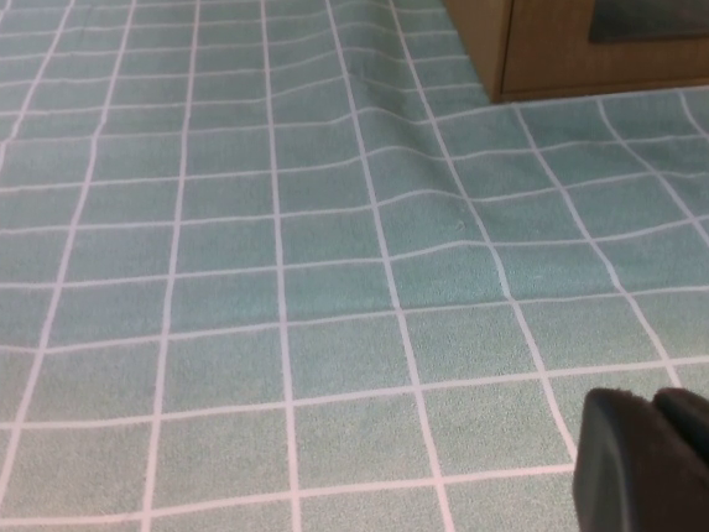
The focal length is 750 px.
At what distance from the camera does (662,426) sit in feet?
0.321

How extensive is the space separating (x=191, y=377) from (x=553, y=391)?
13.4 centimetres

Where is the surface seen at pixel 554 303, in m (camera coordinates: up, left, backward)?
(-0.015, -0.081, -0.304)

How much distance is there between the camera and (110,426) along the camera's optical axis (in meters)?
0.267

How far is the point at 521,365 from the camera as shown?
0.281 m

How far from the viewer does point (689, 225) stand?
13.30 inches

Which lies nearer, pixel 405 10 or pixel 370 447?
pixel 370 447

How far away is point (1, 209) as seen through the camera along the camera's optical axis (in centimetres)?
36.5

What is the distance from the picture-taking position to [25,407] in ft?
0.904

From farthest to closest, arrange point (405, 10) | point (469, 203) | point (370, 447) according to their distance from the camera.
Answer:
point (405, 10)
point (469, 203)
point (370, 447)

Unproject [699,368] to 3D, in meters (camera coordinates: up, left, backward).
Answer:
(-0.038, -0.126, -0.276)

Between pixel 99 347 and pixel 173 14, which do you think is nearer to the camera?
pixel 99 347

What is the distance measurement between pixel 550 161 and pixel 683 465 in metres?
0.309

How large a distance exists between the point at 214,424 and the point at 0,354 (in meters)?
0.095

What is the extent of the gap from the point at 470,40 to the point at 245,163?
0.557 ft

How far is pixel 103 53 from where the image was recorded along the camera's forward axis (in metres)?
0.485

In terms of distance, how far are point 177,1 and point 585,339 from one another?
39.6 centimetres

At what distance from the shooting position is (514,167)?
14.84 inches

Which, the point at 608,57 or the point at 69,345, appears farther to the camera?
the point at 608,57

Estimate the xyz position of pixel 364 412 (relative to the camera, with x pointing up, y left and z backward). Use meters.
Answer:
(-0.052, -0.004, -0.267)

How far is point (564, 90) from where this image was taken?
42.5 centimetres

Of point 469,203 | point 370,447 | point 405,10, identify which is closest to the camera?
point 370,447
